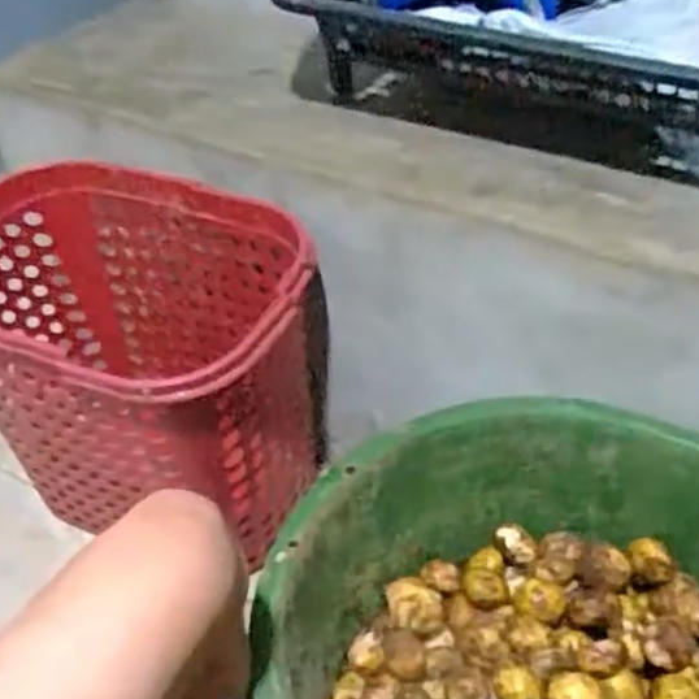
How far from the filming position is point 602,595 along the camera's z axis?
2.875 ft

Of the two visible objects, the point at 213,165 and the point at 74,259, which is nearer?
the point at 213,165

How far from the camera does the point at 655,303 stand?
0.85 m

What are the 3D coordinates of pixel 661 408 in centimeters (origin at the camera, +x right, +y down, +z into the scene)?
(33.6, 6.8, 92.6)

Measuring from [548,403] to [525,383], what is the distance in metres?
0.11

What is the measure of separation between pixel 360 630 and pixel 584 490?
29.0 centimetres

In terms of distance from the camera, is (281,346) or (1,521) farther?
(1,521)

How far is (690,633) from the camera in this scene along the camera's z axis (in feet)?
2.73

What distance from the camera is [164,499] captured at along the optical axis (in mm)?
549

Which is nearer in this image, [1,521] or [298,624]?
[298,624]

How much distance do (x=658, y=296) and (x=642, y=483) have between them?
0.20 metres

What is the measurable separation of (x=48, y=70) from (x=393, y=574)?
773 millimetres

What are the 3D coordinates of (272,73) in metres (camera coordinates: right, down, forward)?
(-0.095, -0.332, 1.139)

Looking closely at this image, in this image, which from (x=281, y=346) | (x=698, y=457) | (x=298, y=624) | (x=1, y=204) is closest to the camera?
(x=298, y=624)

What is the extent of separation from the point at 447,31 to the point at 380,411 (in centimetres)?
44.7

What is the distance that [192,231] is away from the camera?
1100mm

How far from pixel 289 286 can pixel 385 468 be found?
21.3 cm

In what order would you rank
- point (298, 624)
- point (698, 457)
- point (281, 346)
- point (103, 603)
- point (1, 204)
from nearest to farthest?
point (103, 603) → point (298, 624) → point (698, 457) → point (281, 346) → point (1, 204)

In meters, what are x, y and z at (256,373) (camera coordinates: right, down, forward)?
(-0.097, 0.030, 0.915)

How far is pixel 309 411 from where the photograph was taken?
1120 millimetres

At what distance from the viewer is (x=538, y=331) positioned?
95.9 centimetres

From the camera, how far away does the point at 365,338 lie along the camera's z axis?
1.07 metres

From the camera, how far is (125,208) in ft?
3.68
